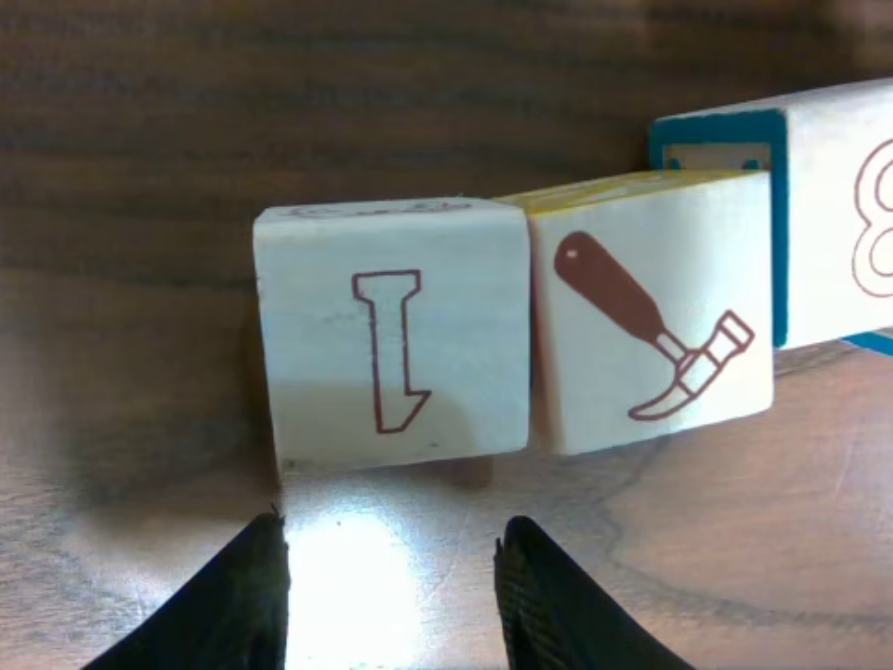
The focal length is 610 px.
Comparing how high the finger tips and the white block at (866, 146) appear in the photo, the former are lower.
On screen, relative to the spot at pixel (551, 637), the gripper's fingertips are higher.
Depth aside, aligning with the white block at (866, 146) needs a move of 58 mm to the right and 61 mm up.
